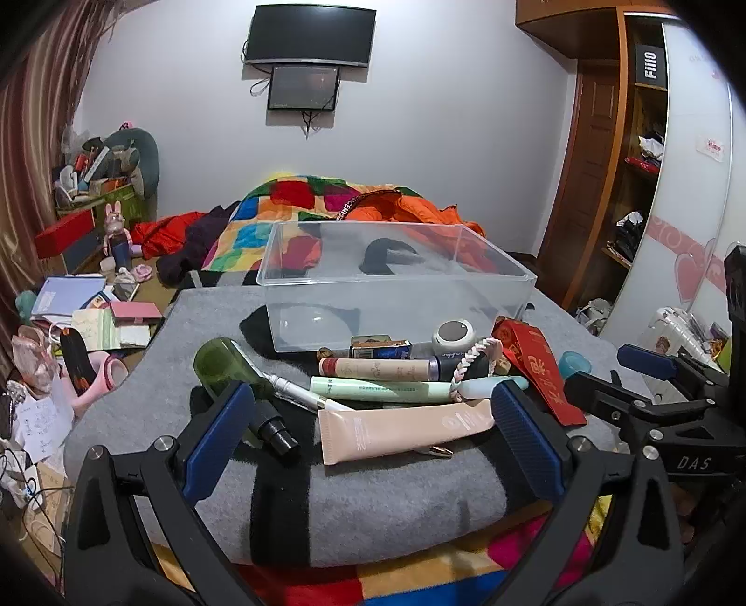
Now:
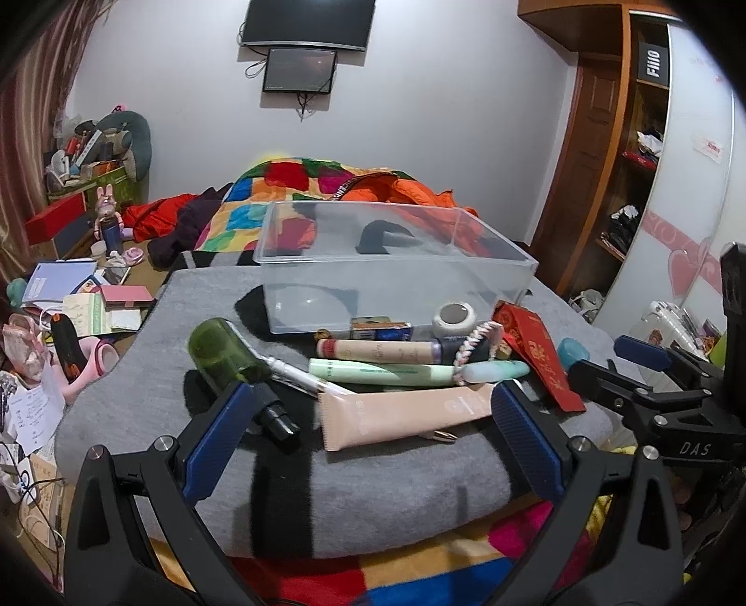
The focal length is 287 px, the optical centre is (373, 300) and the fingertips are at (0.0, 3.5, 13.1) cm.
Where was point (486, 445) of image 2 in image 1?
[483, 460]
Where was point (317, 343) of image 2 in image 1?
[318, 362]
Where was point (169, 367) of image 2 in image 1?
[177, 383]
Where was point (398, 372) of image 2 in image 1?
[396, 389]
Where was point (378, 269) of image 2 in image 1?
[381, 288]
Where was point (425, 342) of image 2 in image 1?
[424, 360]
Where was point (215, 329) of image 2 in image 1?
[220, 348]
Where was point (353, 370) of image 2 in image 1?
[352, 387]
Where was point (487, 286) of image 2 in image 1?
[489, 302]
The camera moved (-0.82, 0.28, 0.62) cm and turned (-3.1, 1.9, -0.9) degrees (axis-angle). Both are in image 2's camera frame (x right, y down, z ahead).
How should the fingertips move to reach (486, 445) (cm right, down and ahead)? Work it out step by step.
Same point in image 1: (483, 460)
Lens distortion: noticeable, but triangulation still works here
With the camera's turn undone = (483, 460) rotated by (3.1, -1.9, 0.9) degrees = (467, 440)
Parallax in x = 467 − 486 = -19 px
Pixels from centre = 467 − 373 = 94 px
Depth = (focal length × move right − pixels from centre × move ahead) / parallax = (287 × (-0.82) − 94 × 0.62) / (-19) = (-235.34 − 58.28) / (-19) = -293.62 / (-19) = 15.5 cm
Right of the camera ≈ 7.1 cm
Down from the camera ≈ 9.2 cm
From the fingertips = (right, down, depth) − fingertips = (7.1, 9.2, 15.5) − (0.0, 3.5, 13.1) = (7.1, 5.7, 2.4) cm
Between the fingers? no
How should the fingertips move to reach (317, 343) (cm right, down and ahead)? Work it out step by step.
Same point in image 1: (318, 362)
Lens distortion: small
With the camera's turn undone = (318, 362) rotated by (3.1, -1.9, 0.9) degrees = (308, 345)
Parallax in x = 308 − 317 = -9 px, too small to triangulate
Depth by eye ≈ 21.3 cm
Right of the camera = (x − centre x) × depth / focal length = (317 − 373) × 21.3 / 287 = -4.2 cm
Down from the camera = (y − centre y) × depth / focal length = (343 − 300) × 21.3 / 287 = 3.2 cm
From the fingertips = (right, down, depth) − fingertips = (-4.2, 3.2, 21.3) − (0.0, 3.5, 13.1) = (-4.2, -0.3, 8.2) cm
Between the fingers? no
